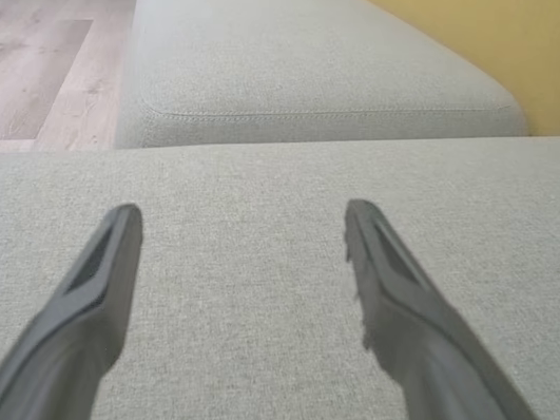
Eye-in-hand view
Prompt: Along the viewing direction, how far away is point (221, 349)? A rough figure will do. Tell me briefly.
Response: Roughly 26 cm from the viewpoint.

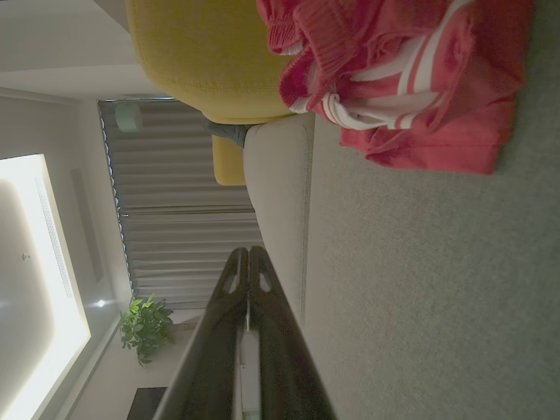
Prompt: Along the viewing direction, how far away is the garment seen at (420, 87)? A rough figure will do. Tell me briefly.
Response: Roughly 14 cm from the viewpoint.

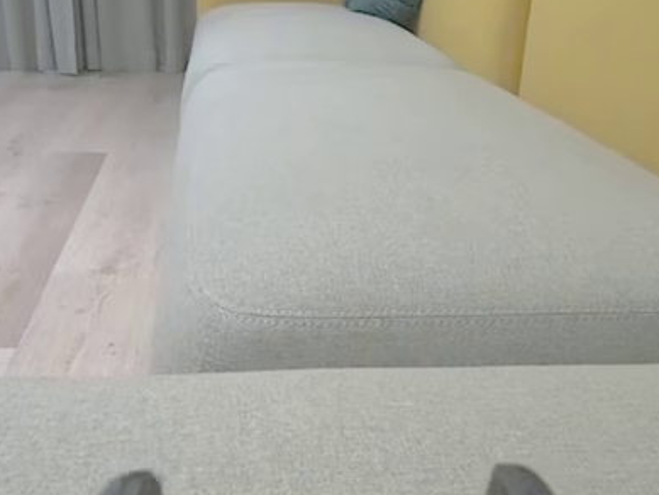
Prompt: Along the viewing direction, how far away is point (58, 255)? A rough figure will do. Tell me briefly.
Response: Roughly 162 cm from the viewpoint.

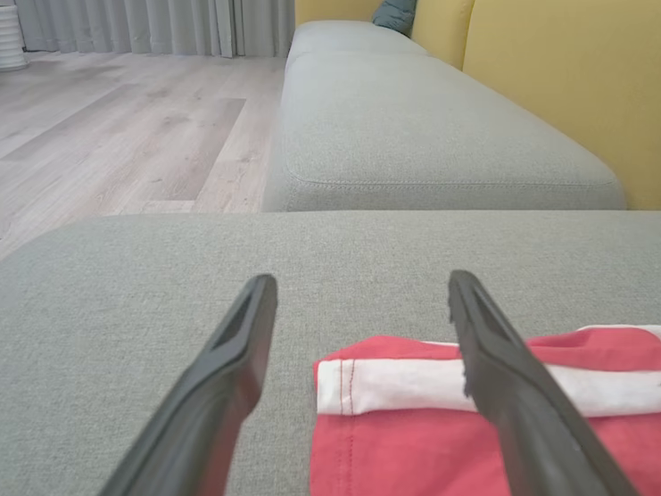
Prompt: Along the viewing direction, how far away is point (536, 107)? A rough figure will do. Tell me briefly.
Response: Roughly 100 cm from the viewpoint.

